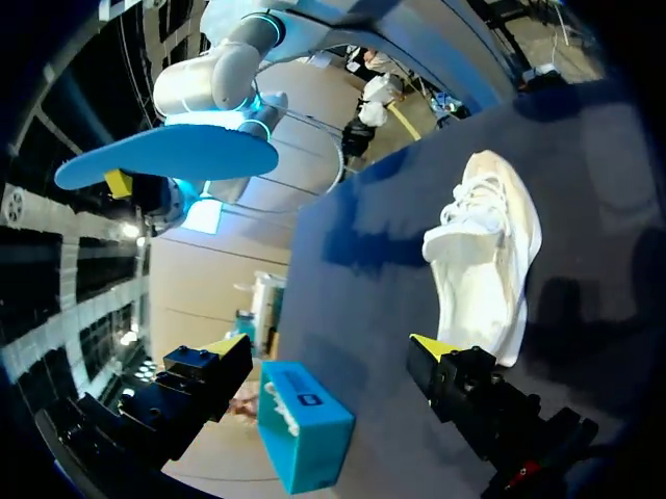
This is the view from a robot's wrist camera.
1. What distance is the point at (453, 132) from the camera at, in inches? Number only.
13.1
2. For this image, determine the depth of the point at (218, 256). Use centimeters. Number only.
202.3
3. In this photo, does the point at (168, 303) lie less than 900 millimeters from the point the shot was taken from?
No.
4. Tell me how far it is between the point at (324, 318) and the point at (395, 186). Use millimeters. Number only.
418
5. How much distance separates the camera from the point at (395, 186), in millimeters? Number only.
470
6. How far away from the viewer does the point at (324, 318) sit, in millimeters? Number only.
635
